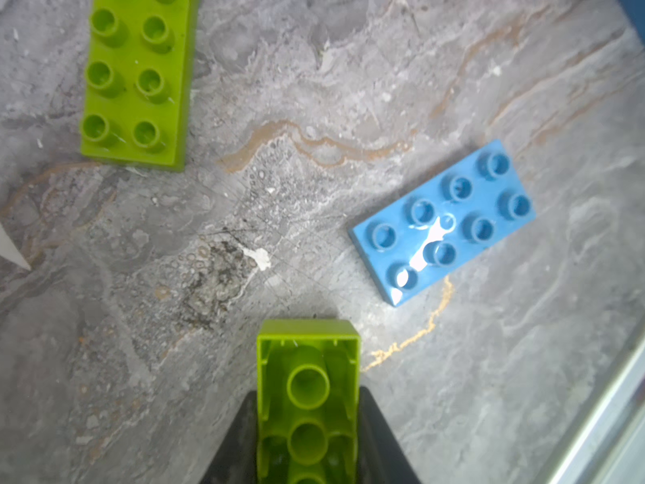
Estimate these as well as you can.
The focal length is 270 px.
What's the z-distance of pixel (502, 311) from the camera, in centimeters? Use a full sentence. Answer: Pixel (502, 311) sits 11.7 centimeters from the camera.
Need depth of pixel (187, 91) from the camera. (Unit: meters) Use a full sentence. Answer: Pixel (187, 91) sits 0.098 meters from the camera.
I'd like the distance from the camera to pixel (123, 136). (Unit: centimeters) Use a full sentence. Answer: Pixel (123, 136) lies at roughly 9.0 centimeters from the camera.
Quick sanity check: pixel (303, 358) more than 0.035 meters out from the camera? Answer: Yes
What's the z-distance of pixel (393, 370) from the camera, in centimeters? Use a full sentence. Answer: The z-distance from the camera to pixel (393, 370) is 11.1 centimeters.
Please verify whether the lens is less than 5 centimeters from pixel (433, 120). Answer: No
